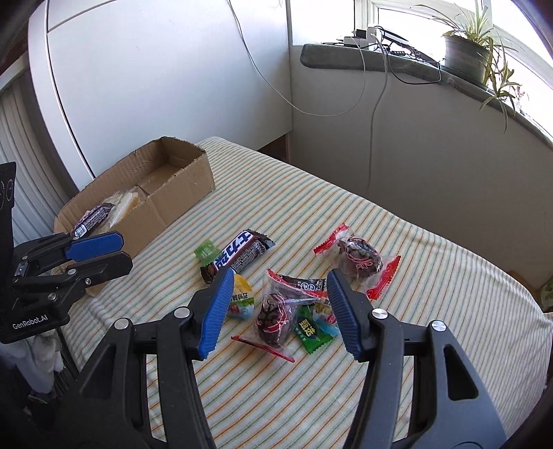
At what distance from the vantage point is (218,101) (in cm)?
44.7

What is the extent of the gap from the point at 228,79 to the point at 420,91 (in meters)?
0.466

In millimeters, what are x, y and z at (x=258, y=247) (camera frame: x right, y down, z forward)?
(-19, 30, 216)

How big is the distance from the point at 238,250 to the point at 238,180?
146 millimetres

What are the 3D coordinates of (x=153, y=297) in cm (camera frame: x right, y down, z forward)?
(-13.4, 8.7, 19.1)

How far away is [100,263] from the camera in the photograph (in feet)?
0.346

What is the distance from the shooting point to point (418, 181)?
1.612 ft

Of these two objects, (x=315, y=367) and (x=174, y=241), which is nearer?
(x=315, y=367)

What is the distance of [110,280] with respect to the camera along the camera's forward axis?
20.4 centimetres

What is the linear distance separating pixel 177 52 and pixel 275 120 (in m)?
0.393

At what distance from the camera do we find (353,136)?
561 millimetres

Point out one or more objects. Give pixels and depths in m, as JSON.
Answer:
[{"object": "striped bed cover", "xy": [397, 249], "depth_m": 0.216}, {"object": "chocolate bar", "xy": [238, 257], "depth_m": 0.206}, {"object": "cardboard box", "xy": [179, 196], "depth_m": 0.256}]

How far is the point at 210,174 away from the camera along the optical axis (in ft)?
0.951

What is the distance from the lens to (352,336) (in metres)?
0.070

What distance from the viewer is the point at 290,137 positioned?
0.739 m

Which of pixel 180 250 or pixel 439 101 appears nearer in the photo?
pixel 180 250

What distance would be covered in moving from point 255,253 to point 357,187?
54.0cm

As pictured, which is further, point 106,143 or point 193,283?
point 106,143
